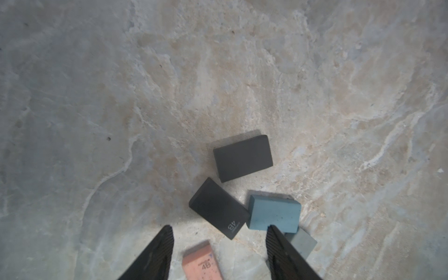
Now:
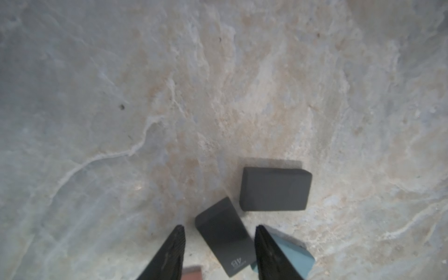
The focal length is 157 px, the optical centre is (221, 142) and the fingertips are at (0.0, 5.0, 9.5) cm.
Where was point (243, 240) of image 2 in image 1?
[231, 206]
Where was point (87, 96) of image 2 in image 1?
[84, 140]
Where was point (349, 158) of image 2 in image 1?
[299, 111]
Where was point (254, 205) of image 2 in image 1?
[228, 176]
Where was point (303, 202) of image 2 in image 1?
[269, 160]
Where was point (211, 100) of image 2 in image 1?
[170, 110]
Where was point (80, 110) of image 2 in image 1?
[82, 151]
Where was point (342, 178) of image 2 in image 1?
[300, 130]
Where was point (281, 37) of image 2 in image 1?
[204, 45]
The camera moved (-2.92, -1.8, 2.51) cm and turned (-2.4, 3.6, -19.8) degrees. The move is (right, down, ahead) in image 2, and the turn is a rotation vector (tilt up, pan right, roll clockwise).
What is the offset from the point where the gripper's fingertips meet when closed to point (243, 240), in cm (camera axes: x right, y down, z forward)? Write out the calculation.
Same point in image 1: (231, 206)
Lens distortion: small
Corrected for the turn = (231, 206) rotated by (2.4, -3.6, 19.8) degrees = (200, 197)
Parallax in x = 200 − 243 = -43 px
Pixels from centre = 200 − 221 = -21 px
Depth = (focal length × move right − pixels from centre × move ahead) / parallax = (157 × (-2.92) − (-21) × 2.51) / (-43) = (-458.44 − (-52.71)) / (-43) = -405.73 / (-43) = 9.4 cm
Right of the camera ≈ 1.4 cm
Down from the camera ≈ 5.5 cm
From the fingertips = (right, down, depth) − fingertips = (1.4, 5.5, 9.4) − (0.0, 5.0, 9.5) = (1.4, 0.5, -0.1) cm
Is that point where the fingertips would close? yes
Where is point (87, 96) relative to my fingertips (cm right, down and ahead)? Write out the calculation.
Same point in image 1: (84, 140)
Lens distortion: small, but non-square pixels can throw off triangulation
Depth by eye ≈ 7.7 cm
Right of the camera ≈ -6.6 cm
Down from the camera ≈ -2.1 cm
From the fingertips = (right, down, depth) − fingertips = (-6.6, -2.1, 7.7) − (0.0, 5.0, 9.5) = (-6.6, -7.1, -1.8) cm
Is that point where the fingertips would close? no
